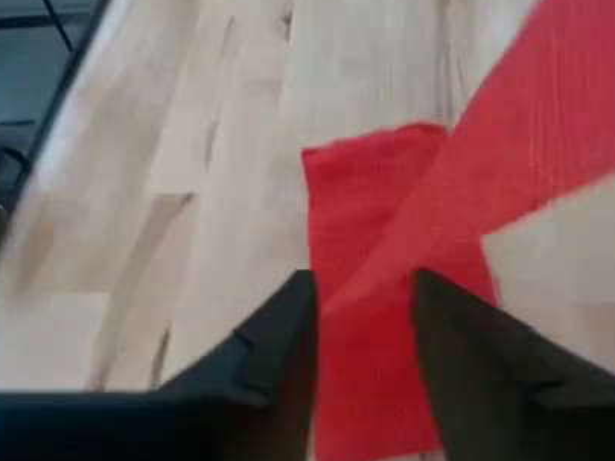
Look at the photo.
- The spot at pixel (267,96) closer than 600 mm to the lens? Answer yes or no.
= yes
- depth check: the spot at pixel (346,455) beyond the spot at pixel (321,207)? Answer yes or no.
= no
- Tell me the distance between the camera and the spot at pixel (344,60). In mm, please. Digits only.
= 376
- How far is the spot at pixel (267,96) located from the spot at pixel (145,151) in mm? Digits only.
= 99
- From this vantage point, how far off is the spot at pixel (268,224) in mm? Digits only.
= 314
- I want to know how far the spot at pixel (145,151) is from the camera. In mm, please. Digits only.
= 367
